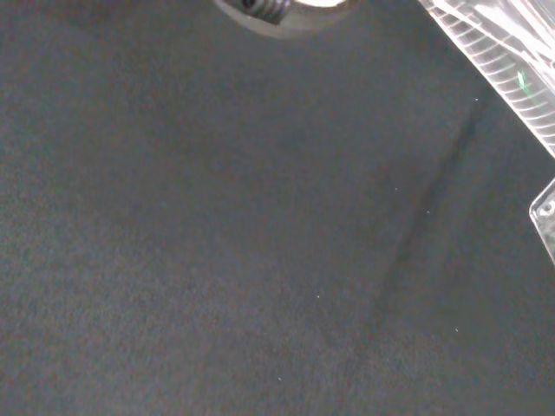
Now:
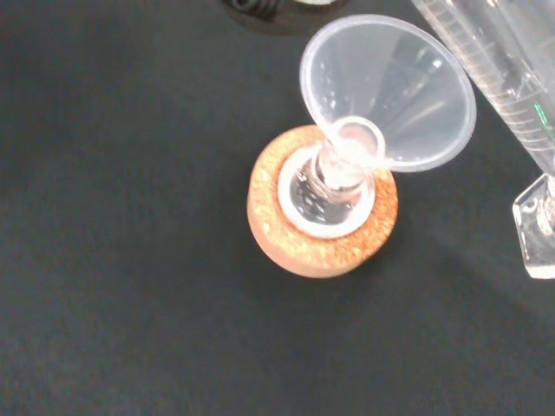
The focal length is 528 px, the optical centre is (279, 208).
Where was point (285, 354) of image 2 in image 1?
[130, 80]
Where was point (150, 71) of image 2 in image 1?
out of view
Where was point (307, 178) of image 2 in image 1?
out of view
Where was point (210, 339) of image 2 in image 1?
[44, 80]
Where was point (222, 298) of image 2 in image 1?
[46, 35]
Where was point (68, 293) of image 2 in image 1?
out of view
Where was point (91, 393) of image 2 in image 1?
out of view
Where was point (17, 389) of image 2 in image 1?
out of view
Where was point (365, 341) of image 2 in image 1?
[216, 50]
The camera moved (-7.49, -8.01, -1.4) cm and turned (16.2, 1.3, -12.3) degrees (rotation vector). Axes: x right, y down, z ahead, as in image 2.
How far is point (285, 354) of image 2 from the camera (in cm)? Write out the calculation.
Match in image 1: (130, 80)
Lens distortion: small
Corrected for the turn = (130, 80) rotated by (-16.2, -1.3, 12.3) degrees = (137, 201)
Shift in y = 201 - 354 = -153 px
Pixels from centre = 201 - 208 = -7 px
Depth = (focal length * move down - pixels from centre * move ahead) / shift = (528 * (-8.01) - (-7) * (-1.4)) / (-153) = (-4229.28 - 9.8) / (-153) = -4239.08 / (-153) = 27.7 cm
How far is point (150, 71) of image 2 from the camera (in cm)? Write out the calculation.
Match in image 1: out of view, so can't triangulate
Depth by eye ≈ 31.8 cm
